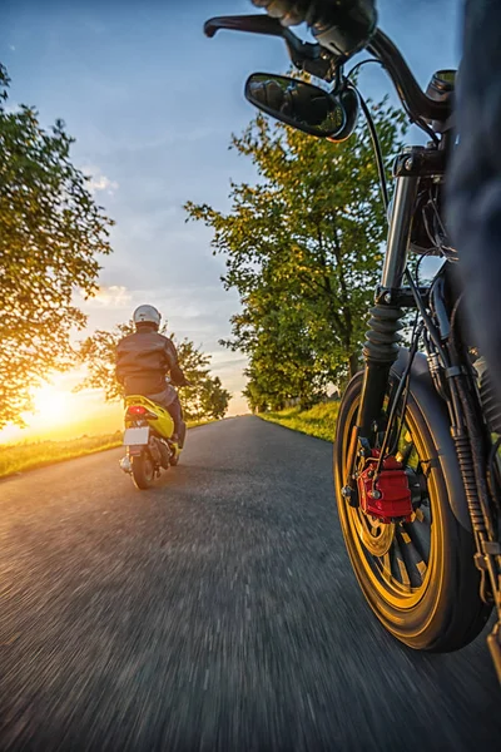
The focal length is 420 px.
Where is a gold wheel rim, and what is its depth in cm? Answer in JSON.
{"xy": [396, 535], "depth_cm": 88.1}
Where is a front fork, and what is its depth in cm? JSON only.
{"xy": [382, 329], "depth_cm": 87.0}
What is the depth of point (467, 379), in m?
0.63
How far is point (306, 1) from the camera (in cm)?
52.1
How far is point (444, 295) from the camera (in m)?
0.70
